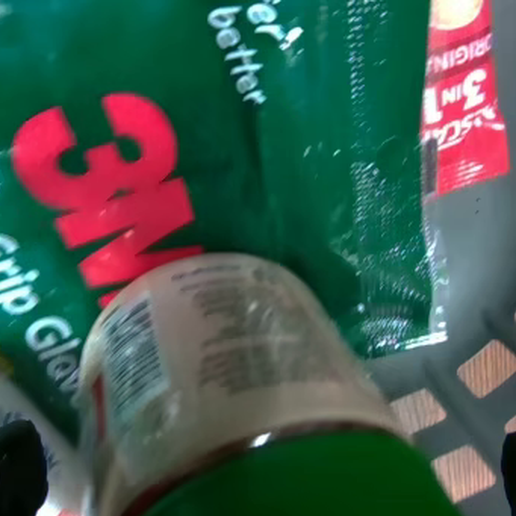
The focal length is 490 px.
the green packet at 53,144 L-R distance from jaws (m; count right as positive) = -0.042
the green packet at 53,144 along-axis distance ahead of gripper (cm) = 2.3
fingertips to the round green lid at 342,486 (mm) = 28
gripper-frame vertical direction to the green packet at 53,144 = up
